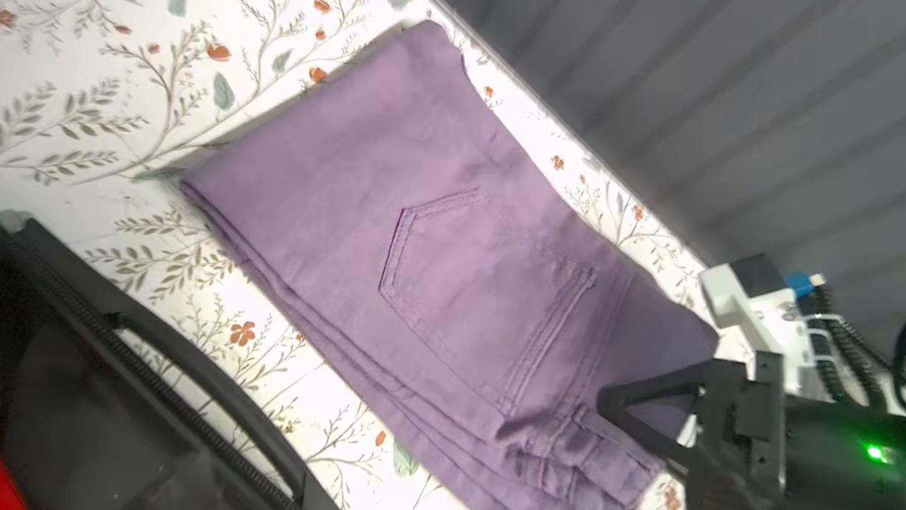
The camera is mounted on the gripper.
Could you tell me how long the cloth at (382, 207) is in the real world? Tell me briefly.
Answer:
0.329 m.
